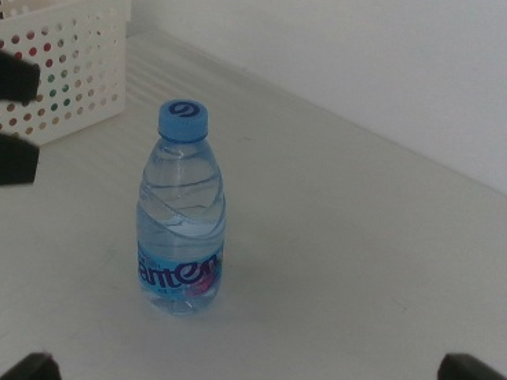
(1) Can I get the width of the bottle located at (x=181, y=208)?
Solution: about 59 millimeters
